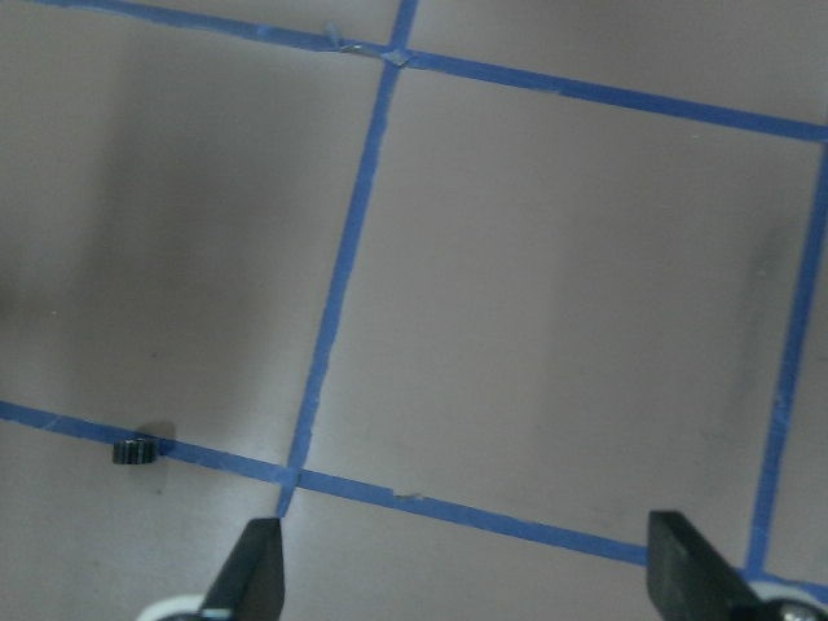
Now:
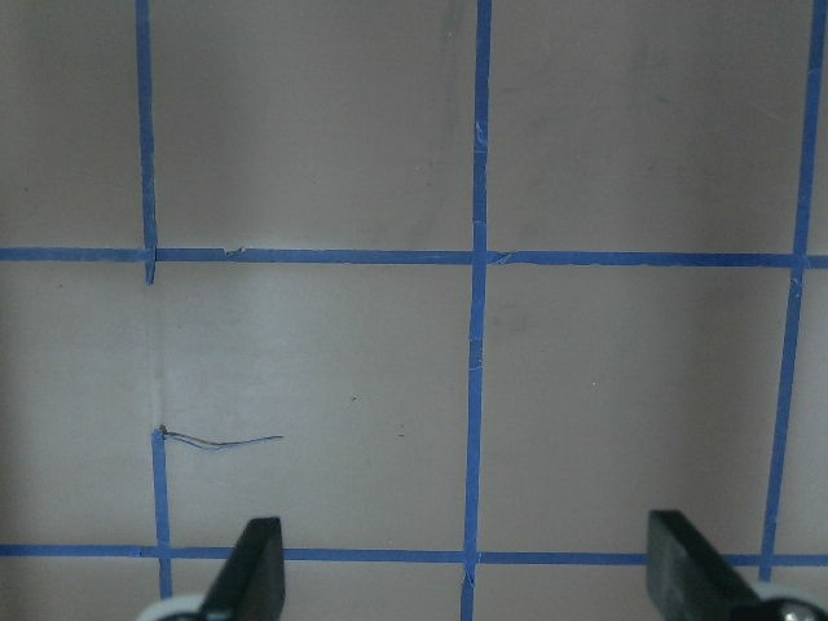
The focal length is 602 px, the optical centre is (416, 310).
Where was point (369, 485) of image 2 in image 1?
out of view
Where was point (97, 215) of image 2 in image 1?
[235, 407]
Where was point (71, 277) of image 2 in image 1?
[177, 482]
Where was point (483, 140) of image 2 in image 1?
[783, 415]
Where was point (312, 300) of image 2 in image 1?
[500, 588]
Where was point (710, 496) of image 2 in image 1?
out of view
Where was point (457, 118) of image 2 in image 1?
[751, 379]
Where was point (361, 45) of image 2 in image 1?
[637, 262]
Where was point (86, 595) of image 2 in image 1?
out of view
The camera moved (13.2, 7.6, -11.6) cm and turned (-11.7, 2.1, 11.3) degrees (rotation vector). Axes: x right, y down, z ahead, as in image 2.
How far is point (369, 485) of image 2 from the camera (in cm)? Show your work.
In image 1: out of view, so can't triangulate
Estimated depth ~ 47.6 cm
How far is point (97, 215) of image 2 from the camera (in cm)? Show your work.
In image 1: (235, 407)
Lens distortion: small
With the camera's turn undone = (235, 407) rotated by (11.7, -2.1, -11.3) degrees = (225, 320)
Parallax in x = 225 - 97 = 128 px
Pixels from centre = 225 - 416 = -191 px
Depth = (focal length * move right - pixels from centre * move ahead) / parallax = (602 * 13.2 - (-191) * (-11.6)) / 128 = (7946.4 - 2215.6) / 128 = 5730.8 / 128 = 44.8 cm
